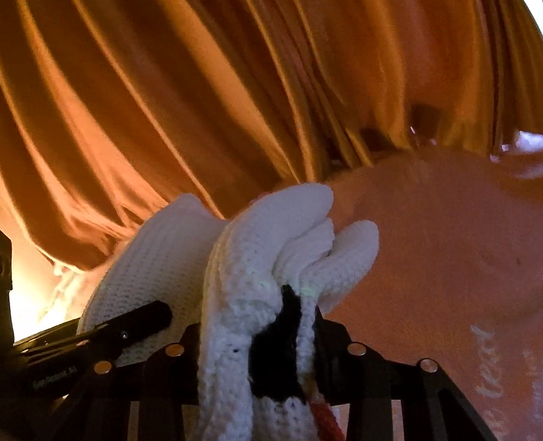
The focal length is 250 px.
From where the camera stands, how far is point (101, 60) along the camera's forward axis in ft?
1.050

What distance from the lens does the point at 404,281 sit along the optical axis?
28.4cm

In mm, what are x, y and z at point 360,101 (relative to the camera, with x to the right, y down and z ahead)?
(175, -236, 423)

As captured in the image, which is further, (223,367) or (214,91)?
(214,91)

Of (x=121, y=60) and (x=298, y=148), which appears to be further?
(x=298, y=148)

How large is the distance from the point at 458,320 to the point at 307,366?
0.834ft

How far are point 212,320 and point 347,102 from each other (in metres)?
0.462

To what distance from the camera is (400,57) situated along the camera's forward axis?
1.123 feet

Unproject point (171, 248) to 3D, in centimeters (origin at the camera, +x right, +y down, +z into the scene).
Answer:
(-5.9, 1.6, 13.7)

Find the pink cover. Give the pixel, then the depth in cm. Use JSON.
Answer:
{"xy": [463, 261], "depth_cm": 26.1}

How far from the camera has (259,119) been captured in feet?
1.441

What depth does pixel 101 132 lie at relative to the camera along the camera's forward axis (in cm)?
40.4

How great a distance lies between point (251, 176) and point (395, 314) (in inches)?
15.97

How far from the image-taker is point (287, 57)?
0.354 m

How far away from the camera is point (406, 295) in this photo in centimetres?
26.7

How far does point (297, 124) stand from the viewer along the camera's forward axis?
0.428m

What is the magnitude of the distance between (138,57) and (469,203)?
2.089 ft

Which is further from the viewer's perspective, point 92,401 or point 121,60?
point 121,60
